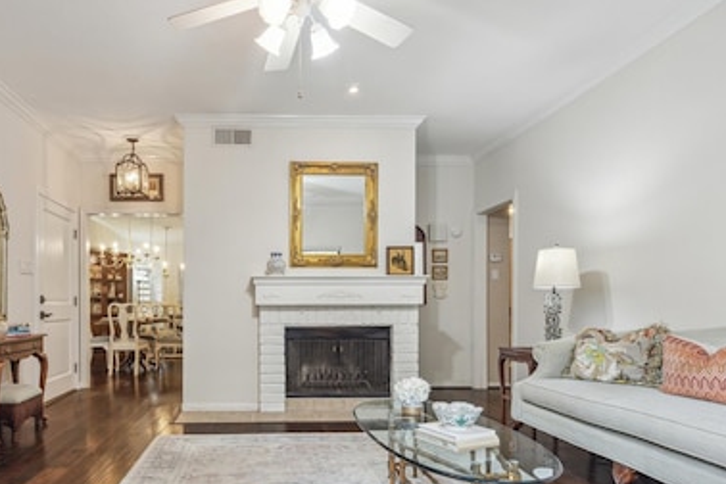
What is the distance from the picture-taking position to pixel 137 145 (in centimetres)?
503

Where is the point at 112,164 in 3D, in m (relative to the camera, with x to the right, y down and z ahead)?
(-2.94, -0.91, 5.25)

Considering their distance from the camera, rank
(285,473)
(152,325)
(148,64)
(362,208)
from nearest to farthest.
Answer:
(285,473) < (148,64) < (362,208) < (152,325)

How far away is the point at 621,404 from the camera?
2.61 metres

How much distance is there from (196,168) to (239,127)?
55cm

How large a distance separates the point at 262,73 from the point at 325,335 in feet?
7.71

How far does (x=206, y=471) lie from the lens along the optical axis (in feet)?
8.39

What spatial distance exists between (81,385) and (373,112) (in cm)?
433

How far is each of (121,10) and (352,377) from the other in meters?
3.50

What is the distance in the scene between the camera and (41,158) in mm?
4248

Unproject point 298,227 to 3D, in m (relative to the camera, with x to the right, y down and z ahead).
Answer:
(-0.66, -0.12, 4.59)

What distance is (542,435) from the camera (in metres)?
3.87

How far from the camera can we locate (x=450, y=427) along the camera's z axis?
205 cm

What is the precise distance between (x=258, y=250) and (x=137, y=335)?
118 inches

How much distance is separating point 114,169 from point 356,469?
4380mm

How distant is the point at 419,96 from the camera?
4.43 m

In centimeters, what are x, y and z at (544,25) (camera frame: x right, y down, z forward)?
(105, -130, 347)

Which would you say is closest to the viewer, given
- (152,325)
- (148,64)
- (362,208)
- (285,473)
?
(285,473)

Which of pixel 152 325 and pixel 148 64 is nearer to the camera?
pixel 148 64

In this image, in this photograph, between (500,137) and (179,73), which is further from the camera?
(500,137)

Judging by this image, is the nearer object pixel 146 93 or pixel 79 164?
pixel 146 93

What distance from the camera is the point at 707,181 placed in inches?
131

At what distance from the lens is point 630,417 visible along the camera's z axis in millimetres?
2512
